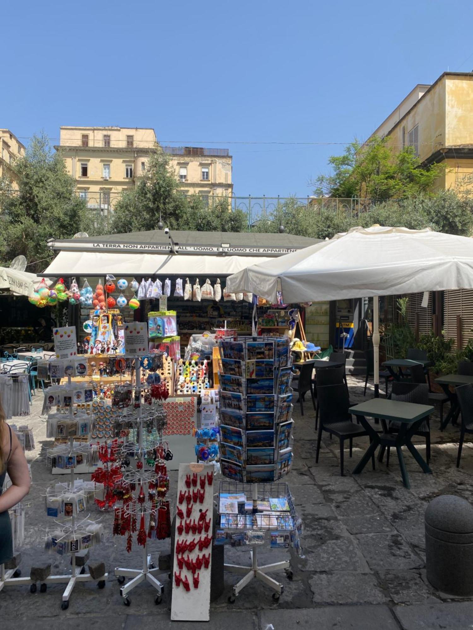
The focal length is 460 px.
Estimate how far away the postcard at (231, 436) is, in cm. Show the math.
Opposite edges: (219, 433), (244, 440)
True size ≈ 17.7 cm
Apparent size = sqrt((244 - 219)^2 + (440 - 433)^2) = 26 px
Depth = focal length * true size / apparent size = 460 * 17.7 / 26 = 313.2 cm
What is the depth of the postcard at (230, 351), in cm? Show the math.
Opposite edges: (220, 349), (243, 349)
True size ≈ 15.9 cm
Apparent size = 243 - 220 = 23 px
Depth = focal length * true size / apparent size = 460 * 15.9 / 23 = 318.0 cm
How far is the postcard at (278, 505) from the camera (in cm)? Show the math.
Opposite edges: (269, 504), (288, 504)
True size ≈ 12.8 cm
Apparent size = 288 - 269 = 19 px
Depth = focal length * true size / apparent size = 460 * 12.8 / 19 = 309.9 cm
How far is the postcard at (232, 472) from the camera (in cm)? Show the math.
Opposite edges: (220, 460), (243, 481)
True size ≈ 21.3 cm
Apparent size = sqrt((243 - 220)^2 + (481 - 460)^2) = 31 px
Depth = focal length * true size / apparent size = 460 * 21.3 / 31 = 316.1 cm
